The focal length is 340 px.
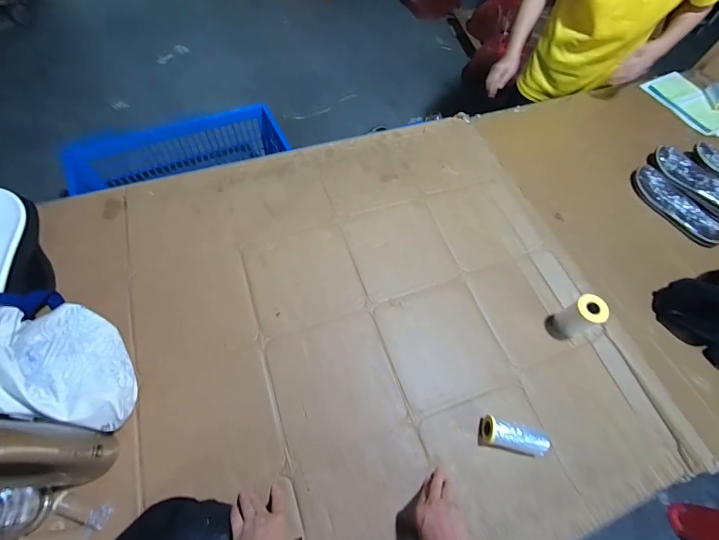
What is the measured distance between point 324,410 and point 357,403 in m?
0.065

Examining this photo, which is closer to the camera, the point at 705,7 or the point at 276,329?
the point at 276,329

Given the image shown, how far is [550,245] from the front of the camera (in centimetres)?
82.2

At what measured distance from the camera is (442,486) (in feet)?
1.876

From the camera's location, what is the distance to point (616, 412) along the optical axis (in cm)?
66.5

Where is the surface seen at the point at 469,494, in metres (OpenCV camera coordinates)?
(0.193, 0.393, 0.589)

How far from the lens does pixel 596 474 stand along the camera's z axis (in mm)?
621

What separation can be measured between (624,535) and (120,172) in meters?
2.385

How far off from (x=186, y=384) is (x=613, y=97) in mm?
1577

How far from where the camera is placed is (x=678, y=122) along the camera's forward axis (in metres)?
1.131

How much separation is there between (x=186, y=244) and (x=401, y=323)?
52.2 cm

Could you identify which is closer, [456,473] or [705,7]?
[456,473]

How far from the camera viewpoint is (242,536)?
18.30 inches

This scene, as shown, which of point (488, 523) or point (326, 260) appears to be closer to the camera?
point (488, 523)

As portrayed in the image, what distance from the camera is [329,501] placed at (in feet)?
1.895

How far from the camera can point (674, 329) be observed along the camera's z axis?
29.03 inches

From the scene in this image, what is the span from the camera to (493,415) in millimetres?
646

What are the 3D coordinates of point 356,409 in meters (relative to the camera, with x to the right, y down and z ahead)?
(-0.006, 0.271, 0.650)

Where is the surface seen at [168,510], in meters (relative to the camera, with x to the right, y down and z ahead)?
(-0.303, 0.383, 0.533)

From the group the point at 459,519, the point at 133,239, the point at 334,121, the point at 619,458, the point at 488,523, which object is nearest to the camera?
the point at 459,519

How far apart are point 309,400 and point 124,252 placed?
0.535 meters

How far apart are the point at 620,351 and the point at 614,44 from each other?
0.958 meters

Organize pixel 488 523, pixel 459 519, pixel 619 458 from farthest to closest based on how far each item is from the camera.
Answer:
1. pixel 619 458
2. pixel 488 523
3. pixel 459 519
